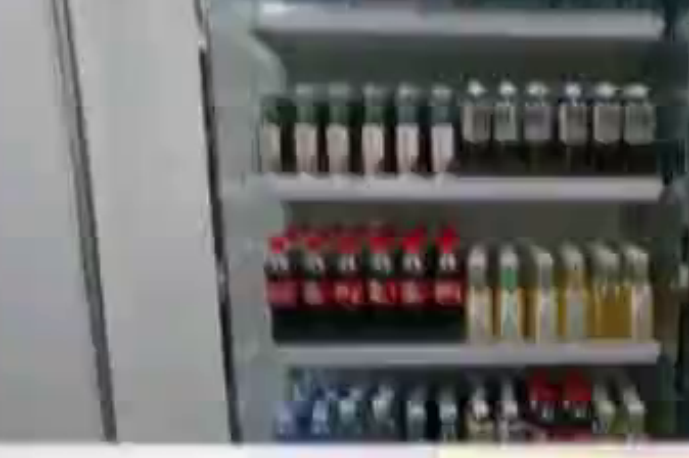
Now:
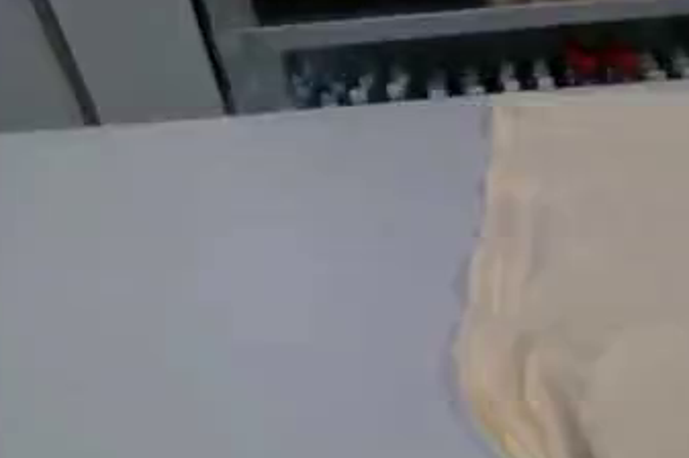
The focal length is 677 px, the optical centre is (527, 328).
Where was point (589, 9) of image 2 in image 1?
[550, 353]
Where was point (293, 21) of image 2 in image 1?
[303, 345]
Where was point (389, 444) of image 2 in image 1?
out of view
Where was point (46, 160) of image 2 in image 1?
out of view
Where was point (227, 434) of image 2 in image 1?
out of view
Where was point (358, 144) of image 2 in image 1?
out of view
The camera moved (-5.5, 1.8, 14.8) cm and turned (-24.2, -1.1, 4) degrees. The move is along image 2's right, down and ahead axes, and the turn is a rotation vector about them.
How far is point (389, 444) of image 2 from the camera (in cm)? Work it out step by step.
In image 1: out of view, so can't triangulate
Depth ≈ 26.0 cm
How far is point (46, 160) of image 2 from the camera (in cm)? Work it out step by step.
In image 1: out of view, so can't triangulate
Depth ≈ 53.7 cm
